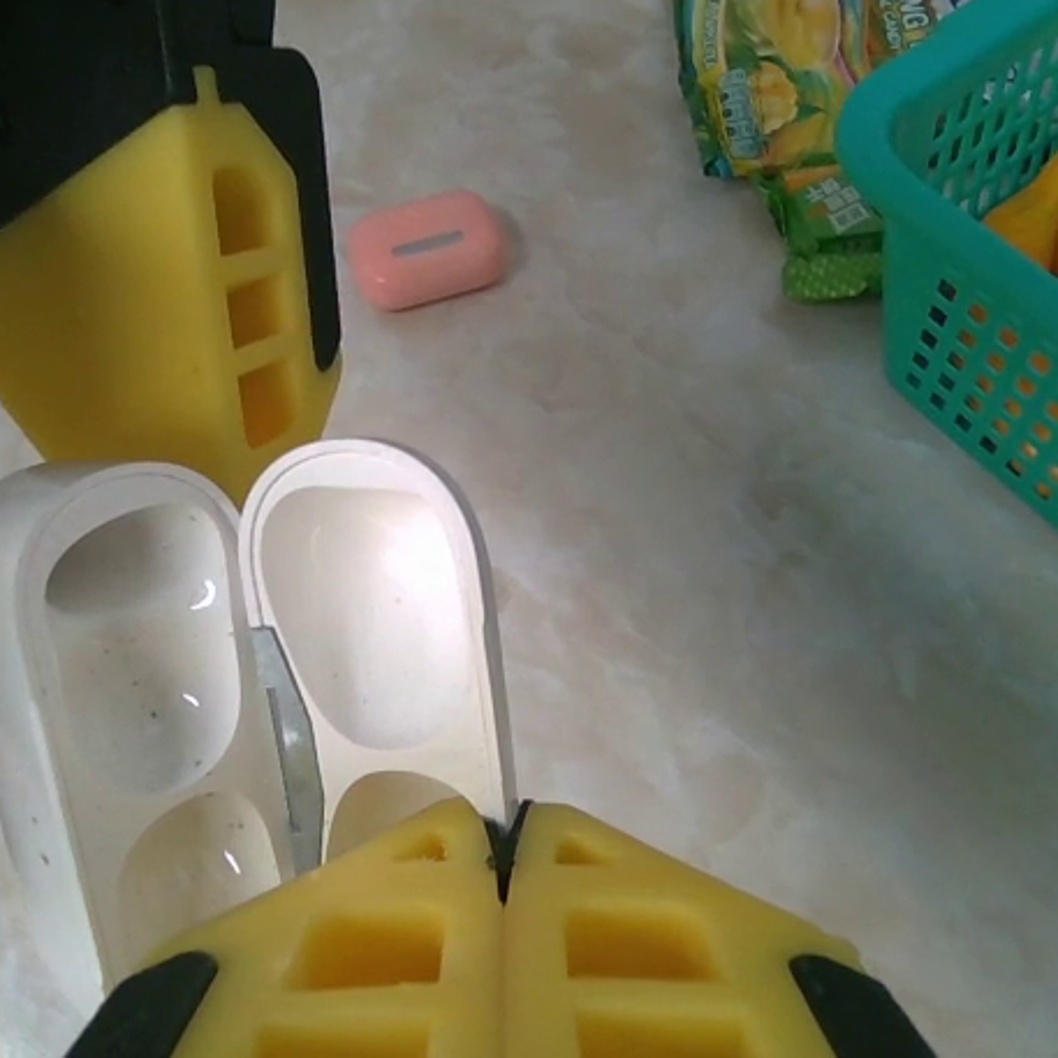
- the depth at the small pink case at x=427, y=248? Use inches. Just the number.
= 13.5
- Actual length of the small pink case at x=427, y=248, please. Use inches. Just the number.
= 2.4
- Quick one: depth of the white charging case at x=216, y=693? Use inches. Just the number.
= 3.6
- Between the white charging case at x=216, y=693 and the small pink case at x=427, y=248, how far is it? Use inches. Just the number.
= 10.9
